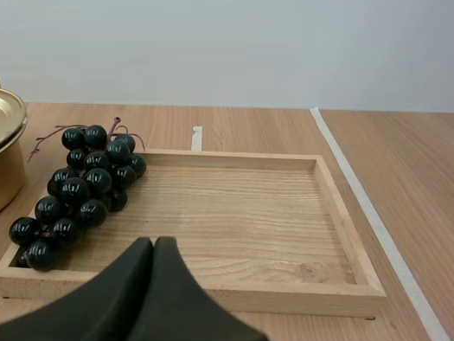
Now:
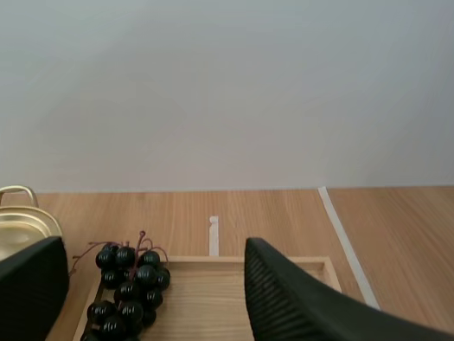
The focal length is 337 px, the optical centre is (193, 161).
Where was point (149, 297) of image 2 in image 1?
[119, 173]
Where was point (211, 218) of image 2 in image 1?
[195, 127]
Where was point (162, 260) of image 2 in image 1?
[138, 152]
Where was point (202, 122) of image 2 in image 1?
[191, 19]
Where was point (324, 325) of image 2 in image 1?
on the gripper
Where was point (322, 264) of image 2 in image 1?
[313, 161]
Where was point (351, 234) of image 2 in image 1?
[344, 145]
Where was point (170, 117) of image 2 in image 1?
[156, 10]
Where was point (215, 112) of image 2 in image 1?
[205, 7]
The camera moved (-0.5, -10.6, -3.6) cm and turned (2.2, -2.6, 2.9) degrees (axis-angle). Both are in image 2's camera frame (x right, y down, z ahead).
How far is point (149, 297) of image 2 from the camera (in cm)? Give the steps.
Match in image 1: (119, 173)
Lens distortion: small
Corrected for the turn = (119, 173) rotated by (-2.2, 2.6, -2.9) degrees = (136, 189)
Disparity in y = 189 − 297 = -108 px
Pixels from centre = 189 − 161 = 28 px
Depth = (focal length × move down − pixels from centre × move ahead) ÷ disparity = (337 × (-10.6) − 28 × (-3.6)) ÷ (-108) = (-3572.2 − (-100.8)) ÷ (-108) = -3471.4 ÷ (-108) = 32.1 cm
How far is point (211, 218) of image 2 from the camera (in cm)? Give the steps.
Match in image 1: (195, 127)
Lens distortion: small
Corrected for the turn = (195, 127) rotated by (-2.2, 2.6, -2.9) degrees = (209, 140)
Disparity in y = 140 − 218 = -78 px
Pixels from centre = 140 − 161 = -21 px
Depth = (focal length × move down − pixels from centre × move ahead) ÷ disparity = (337 × (-10.6) − (-21) × (-3.6)) ÷ (-78) = (-3572.2 − 75.6) ÷ (-78) = -3647.8 ÷ (-78) = 46.8 cm
